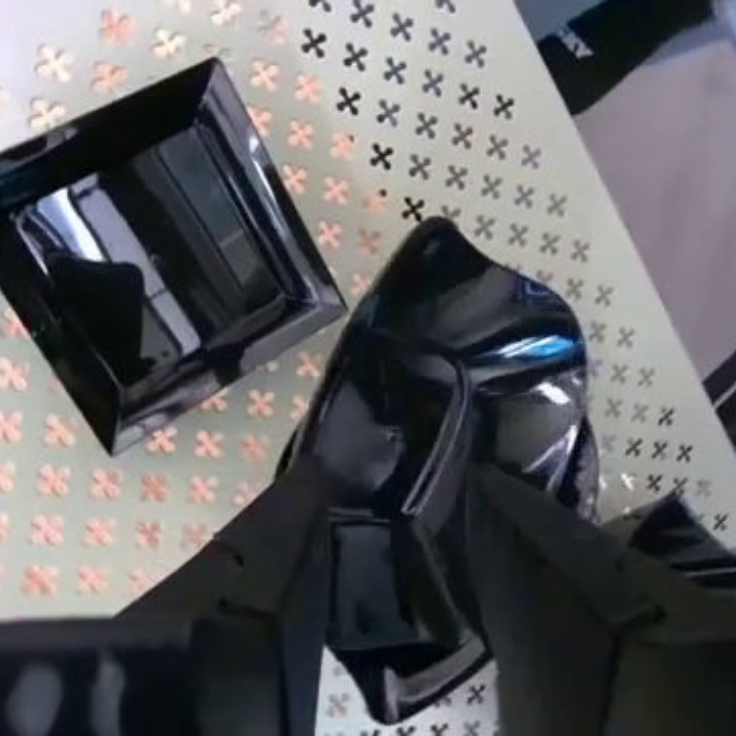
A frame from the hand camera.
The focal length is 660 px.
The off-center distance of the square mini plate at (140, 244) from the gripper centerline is 0.05 m to the left.
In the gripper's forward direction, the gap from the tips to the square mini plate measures 0.04 m.
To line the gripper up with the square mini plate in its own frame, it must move 0.03 m up.
